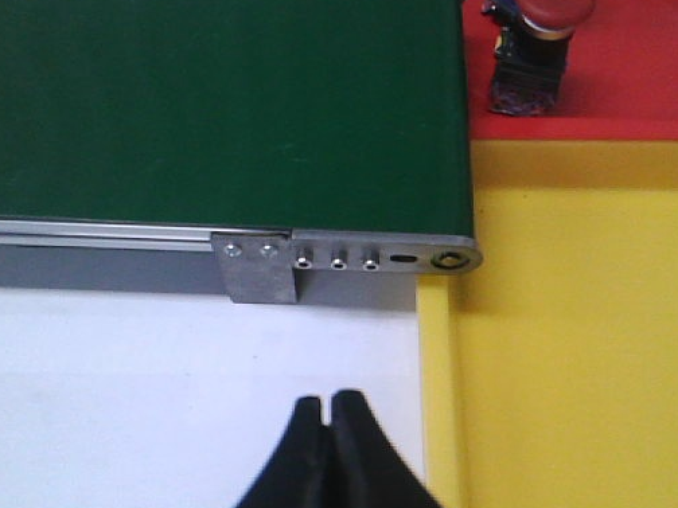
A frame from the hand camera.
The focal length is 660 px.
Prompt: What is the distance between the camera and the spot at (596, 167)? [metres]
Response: 0.355 m

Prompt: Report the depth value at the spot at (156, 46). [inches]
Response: 12.9 in

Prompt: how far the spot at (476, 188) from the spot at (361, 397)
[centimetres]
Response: 27.6 cm

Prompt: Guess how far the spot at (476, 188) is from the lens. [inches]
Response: 14.5 in

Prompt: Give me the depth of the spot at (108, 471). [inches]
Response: 12.0 in

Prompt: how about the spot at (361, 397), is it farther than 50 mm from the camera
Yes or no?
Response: yes

